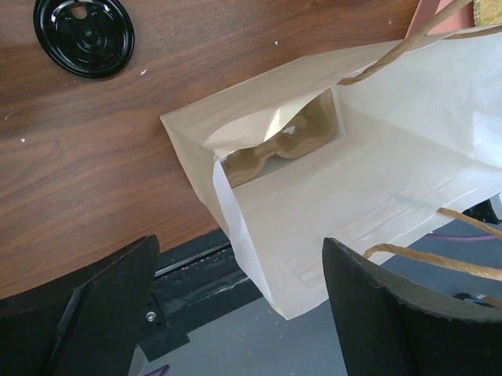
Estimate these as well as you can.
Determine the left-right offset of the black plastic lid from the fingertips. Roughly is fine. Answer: 16 centimeters left
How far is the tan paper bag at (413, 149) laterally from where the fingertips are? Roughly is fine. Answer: 16 centimeters right
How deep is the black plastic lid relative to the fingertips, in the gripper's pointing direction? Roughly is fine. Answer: 25 centimeters
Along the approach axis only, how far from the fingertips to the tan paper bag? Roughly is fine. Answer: 15 centimeters
